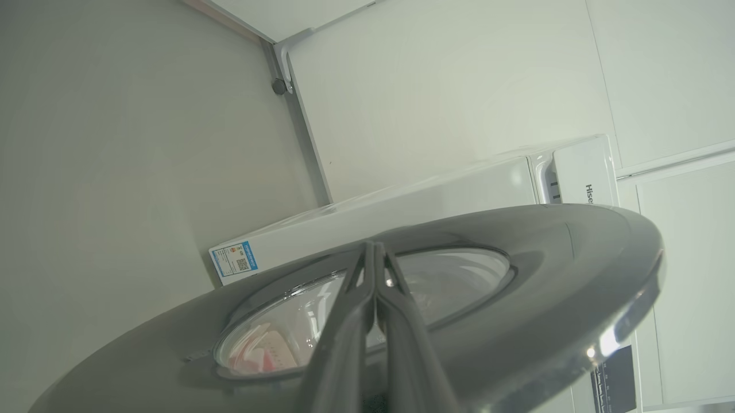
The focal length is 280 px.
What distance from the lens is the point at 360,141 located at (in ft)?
3.079

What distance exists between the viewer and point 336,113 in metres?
0.954

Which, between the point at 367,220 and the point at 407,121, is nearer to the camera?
the point at 367,220

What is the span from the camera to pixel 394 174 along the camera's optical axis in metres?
0.908

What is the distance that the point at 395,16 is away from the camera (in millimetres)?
830

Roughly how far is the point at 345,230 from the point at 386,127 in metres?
0.516

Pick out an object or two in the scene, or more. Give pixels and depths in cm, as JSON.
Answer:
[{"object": "blue sticker", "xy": [235, 259], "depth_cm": 56.1}]

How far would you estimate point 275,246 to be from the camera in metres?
0.525

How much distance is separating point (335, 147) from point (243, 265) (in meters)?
0.542

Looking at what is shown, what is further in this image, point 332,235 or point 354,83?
point 354,83

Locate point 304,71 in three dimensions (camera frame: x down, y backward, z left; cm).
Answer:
(-43.8, -96.8, 21.7)

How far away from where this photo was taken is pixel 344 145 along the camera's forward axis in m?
0.963

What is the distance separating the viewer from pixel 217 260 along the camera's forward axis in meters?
0.577

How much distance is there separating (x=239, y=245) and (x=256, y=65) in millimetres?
648

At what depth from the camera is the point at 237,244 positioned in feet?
1.812

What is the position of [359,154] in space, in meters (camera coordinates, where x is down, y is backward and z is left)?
(-0.149, -0.946, 0.025)

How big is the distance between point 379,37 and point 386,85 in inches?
5.71
